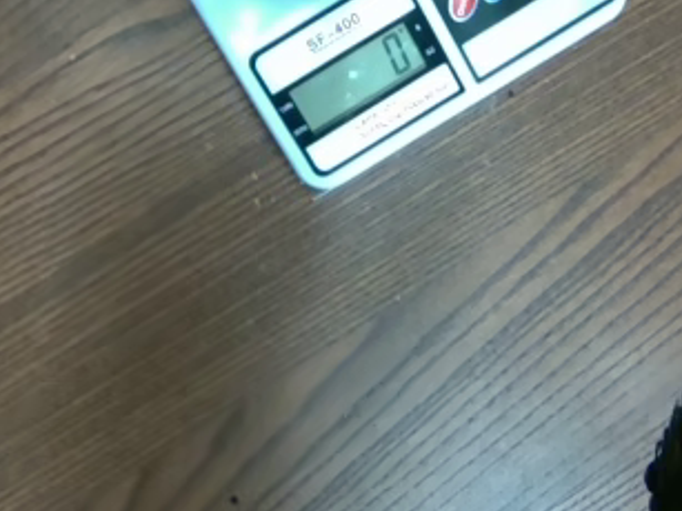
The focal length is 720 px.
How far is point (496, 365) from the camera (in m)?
0.32
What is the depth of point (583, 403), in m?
0.32
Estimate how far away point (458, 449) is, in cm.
31.9
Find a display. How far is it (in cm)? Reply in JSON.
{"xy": [380, 65], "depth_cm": 28.1}
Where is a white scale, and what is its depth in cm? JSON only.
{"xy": [380, 21], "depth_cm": 27.7}
